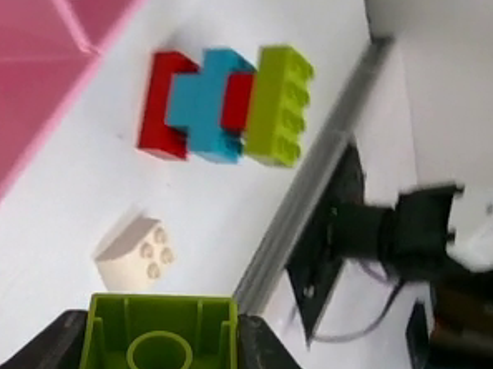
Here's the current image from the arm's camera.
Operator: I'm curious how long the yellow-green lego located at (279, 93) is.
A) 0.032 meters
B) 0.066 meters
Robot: B
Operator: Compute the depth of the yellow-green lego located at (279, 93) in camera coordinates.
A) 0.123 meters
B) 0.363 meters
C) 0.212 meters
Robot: B
